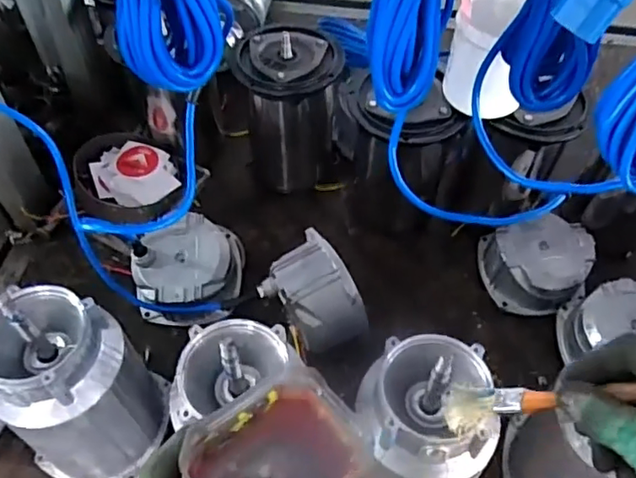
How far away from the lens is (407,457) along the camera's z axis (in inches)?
17.42

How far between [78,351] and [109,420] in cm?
8.0

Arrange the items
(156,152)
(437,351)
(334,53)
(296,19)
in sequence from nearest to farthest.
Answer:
(437,351), (334,53), (156,152), (296,19)

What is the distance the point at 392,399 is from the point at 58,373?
0.264m

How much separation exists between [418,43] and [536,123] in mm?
269

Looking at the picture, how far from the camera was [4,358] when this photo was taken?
1.586 feet

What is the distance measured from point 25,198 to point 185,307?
0.270 m

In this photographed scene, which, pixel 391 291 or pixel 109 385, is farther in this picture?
pixel 391 291

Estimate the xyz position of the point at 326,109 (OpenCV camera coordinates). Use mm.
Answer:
(12, -175, 763)

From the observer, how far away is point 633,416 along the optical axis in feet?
1.040

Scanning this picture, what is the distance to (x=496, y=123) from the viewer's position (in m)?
0.662

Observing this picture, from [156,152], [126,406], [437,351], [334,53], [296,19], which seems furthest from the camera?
[296,19]

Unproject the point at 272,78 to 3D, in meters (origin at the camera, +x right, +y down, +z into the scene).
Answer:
(-0.055, -0.197, 0.690)

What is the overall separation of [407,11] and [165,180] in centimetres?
47.0

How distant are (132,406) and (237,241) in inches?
11.28

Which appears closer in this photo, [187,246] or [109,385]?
[109,385]

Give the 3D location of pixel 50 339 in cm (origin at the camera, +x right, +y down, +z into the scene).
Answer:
(-23.1, 8.7, 48.7)

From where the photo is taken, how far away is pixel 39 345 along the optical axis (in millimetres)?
480

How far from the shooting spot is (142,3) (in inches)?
17.76

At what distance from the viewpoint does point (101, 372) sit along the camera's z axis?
0.485m

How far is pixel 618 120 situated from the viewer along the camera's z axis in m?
0.441

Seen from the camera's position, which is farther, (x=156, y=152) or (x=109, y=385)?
(x=156, y=152)

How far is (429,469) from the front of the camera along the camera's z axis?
439 millimetres
